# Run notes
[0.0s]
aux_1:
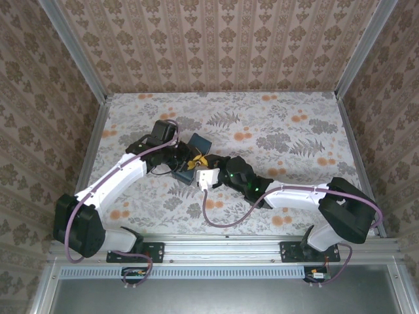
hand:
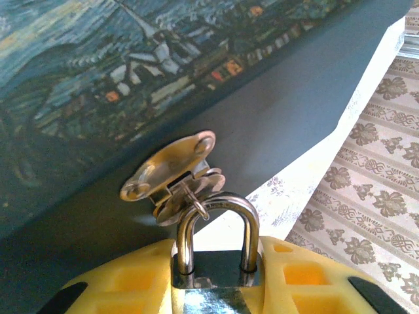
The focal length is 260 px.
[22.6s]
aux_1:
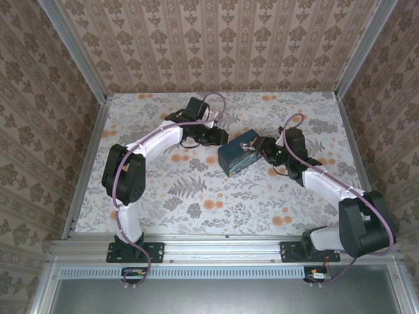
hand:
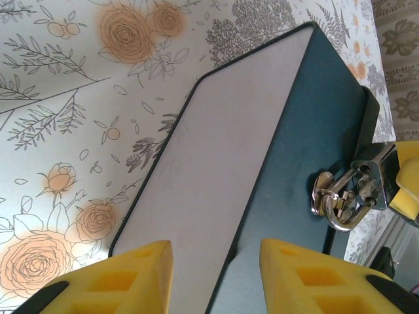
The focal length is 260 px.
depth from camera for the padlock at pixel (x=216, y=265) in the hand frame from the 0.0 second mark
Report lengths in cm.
Around 7.7 cm.
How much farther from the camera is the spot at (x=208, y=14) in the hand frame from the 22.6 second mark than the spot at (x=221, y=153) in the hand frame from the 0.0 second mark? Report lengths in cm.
16.8 cm.
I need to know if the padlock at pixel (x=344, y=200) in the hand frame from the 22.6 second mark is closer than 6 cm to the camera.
No.
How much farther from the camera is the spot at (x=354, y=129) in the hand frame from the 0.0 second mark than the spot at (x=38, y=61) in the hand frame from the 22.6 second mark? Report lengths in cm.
55.8 cm.
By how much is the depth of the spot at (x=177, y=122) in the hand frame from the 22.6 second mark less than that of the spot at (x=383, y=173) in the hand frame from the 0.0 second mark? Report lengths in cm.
43.4 cm.
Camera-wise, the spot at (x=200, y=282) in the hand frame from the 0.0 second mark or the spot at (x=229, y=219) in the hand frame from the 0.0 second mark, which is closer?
The spot at (x=200, y=282) in the hand frame from the 0.0 second mark.
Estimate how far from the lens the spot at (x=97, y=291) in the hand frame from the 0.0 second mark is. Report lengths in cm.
Around 6.0 cm.
